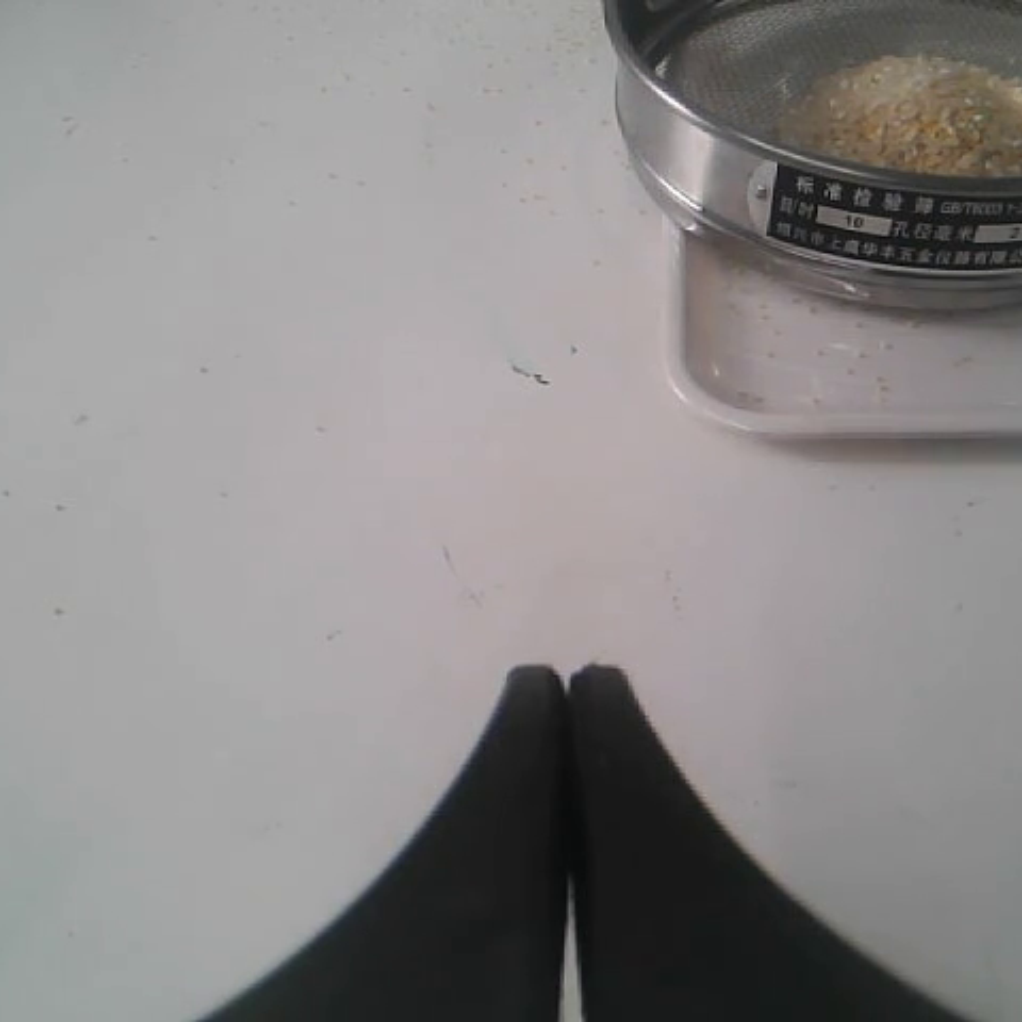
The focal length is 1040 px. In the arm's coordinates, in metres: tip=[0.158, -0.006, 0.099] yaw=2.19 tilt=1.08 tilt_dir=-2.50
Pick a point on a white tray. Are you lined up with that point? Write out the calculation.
White tray: at (831, 382)
Where the gripper would land if it went straight down: (584, 1000)
Error right in the picture ≈ 0.075 m
Error up in the picture ≈ 0.162 m
Picture right, in the arm's axes = (cos(yaw), sin(yaw)) = (cos(2.19), sin(2.19)) = (-0.580, 0.814)
Picture up, in the arm's axes = (-sin(yaw), cos(yaw)) = (-0.814, -0.580)
Move = error right × picture right + error up × picture up = 0.075 × (-0.580, 0.814) + 0.162 × (-0.814, -0.580) = (-0.175, -0.033) m
New position = tip + move = (0.158, -0.006) + (-0.175, -0.033) = (-0.017, -0.039) m
Distance to move = √((-0.175)² + (-0.033)²) = 0.178 m
Lined up (within 0.02 m)? 0.178 ≥ 0.02, so no
